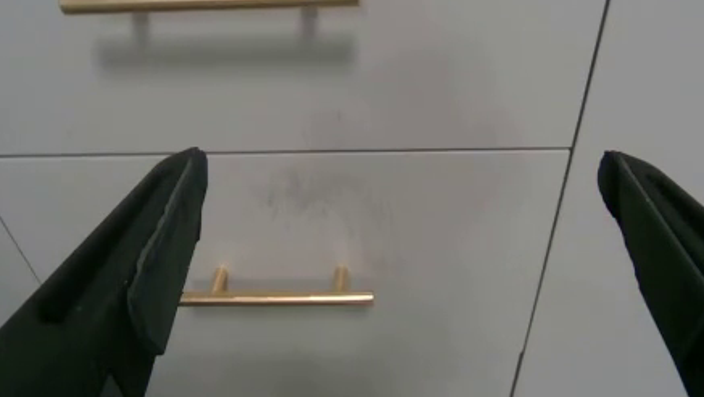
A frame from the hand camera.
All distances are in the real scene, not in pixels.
Question: I want to know how far the spot at [400, 257] is from the spot at [348, 233]. Say it as you would aloud.
Answer: fifty-two millimetres

Question: which one closer to camera, the spot at [495, 136] or the spot at [363, 8]?
Answer: the spot at [363, 8]

Question: how far past the spot at [545, 33] is the spot at [400, 257], depth-wise
Say it as you would aloud.
Answer: one hundred twenty-eight millimetres

Question: For this image, is the spot at [184, 12] less than 450 millimetres away from the camera? Return a boolean.
Answer: true

Question: Quick one: depth of the spot at [348, 233]? Say it as you would aloud.
Answer: four hundred twenty-one millimetres

Question: Camera-to-spot at [662, 8] range? Say it as you would aloud.
Answer: three hundred two millimetres

